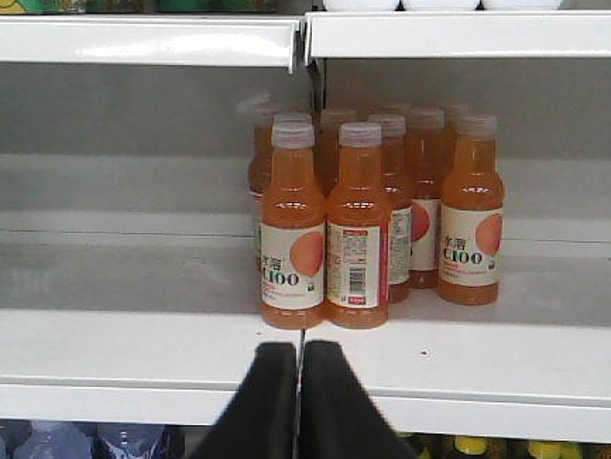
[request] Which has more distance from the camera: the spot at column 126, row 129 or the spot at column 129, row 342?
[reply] The spot at column 126, row 129.
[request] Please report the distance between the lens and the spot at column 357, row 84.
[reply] About 85 centimetres.
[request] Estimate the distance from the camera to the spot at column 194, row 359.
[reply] About 63 centimetres.
